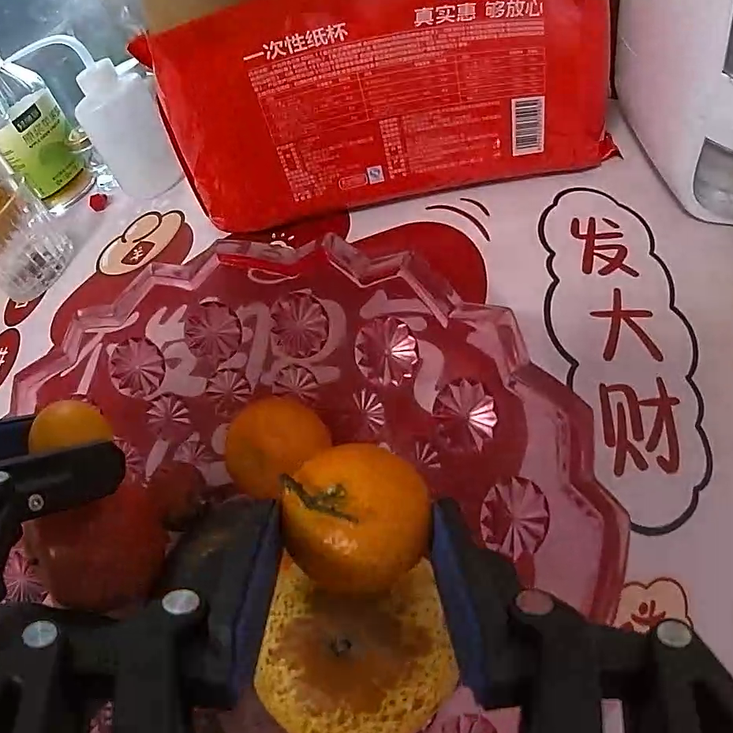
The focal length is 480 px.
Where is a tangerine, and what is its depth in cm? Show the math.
Location: (275, 434)
Edges: (233, 480), (306, 407)
Apparent size = sqrt((306 - 233)^2 + (480 - 407)^2) = 103 px
Real size ≈ 4.3 cm
Distance = focal length * real size / apparent size = 480 * 4.3 / 103 = 20.0 cm
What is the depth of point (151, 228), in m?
0.342
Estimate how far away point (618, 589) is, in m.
0.114
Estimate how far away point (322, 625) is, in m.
0.119
